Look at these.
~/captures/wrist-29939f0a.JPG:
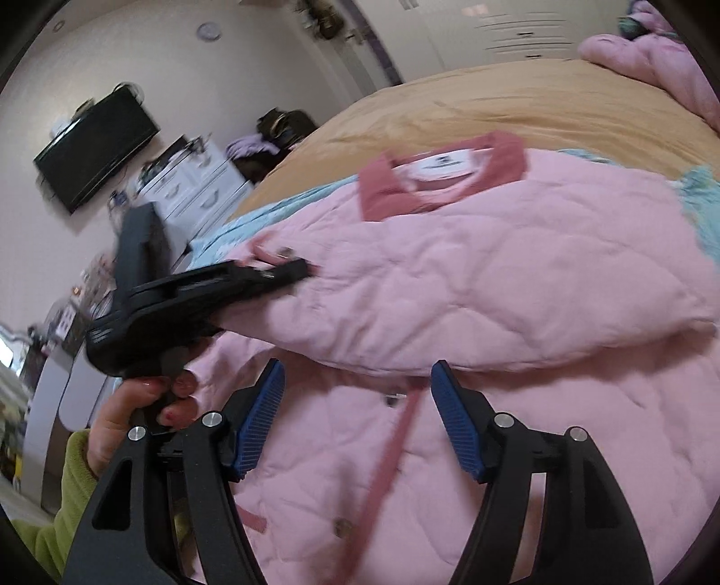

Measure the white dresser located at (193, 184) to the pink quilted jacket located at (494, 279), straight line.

Approx. 1582mm

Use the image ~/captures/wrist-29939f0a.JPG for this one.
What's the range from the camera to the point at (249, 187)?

Approx. 1509mm

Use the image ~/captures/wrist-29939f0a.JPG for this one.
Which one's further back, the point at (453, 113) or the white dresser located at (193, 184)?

The white dresser located at (193, 184)

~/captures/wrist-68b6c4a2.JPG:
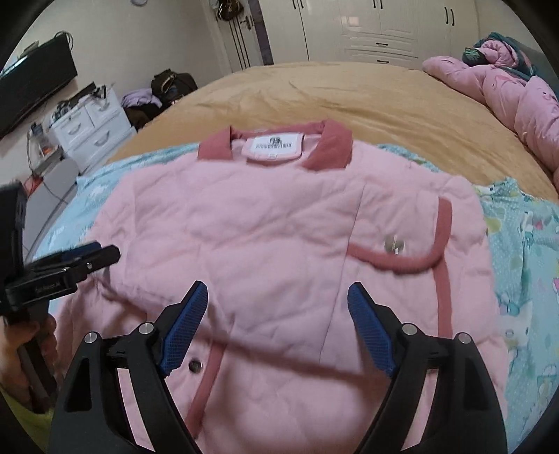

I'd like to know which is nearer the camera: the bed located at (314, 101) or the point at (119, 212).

The point at (119, 212)

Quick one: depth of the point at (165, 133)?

Approx. 553mm

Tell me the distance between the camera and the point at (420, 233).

Approx. 126mm

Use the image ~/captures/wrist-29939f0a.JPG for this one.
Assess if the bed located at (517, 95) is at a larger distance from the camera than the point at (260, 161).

Nope

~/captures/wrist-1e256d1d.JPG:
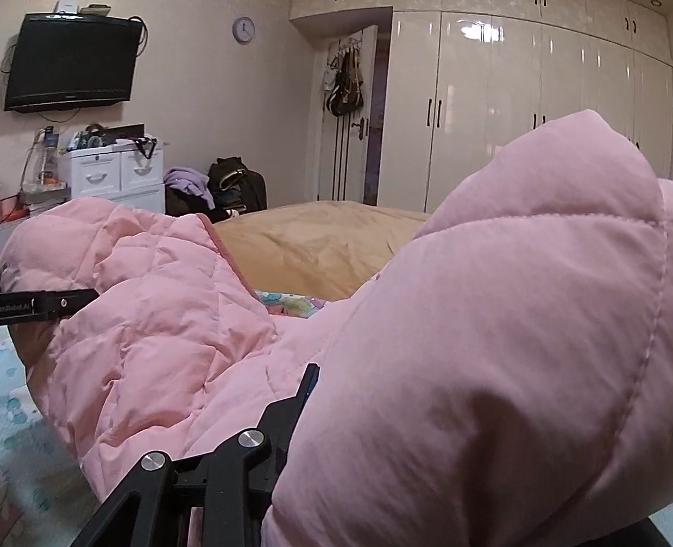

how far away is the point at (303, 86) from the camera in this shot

Approx. 2959mm

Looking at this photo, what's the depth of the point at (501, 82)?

Approx. 1920mm

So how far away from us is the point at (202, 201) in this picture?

Approx. 1738mm

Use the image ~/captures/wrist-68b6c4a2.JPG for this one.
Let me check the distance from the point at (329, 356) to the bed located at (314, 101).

Approx. 563mm

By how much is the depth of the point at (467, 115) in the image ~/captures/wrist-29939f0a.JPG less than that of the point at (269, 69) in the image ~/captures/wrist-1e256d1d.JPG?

1972mm

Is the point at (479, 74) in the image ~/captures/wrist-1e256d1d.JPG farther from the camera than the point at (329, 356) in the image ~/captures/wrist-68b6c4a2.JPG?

Yep

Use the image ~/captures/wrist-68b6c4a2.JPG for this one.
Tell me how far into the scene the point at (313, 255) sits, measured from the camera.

Approx. 139mm

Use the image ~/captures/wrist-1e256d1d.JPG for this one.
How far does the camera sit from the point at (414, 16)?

Approx. 2014mm

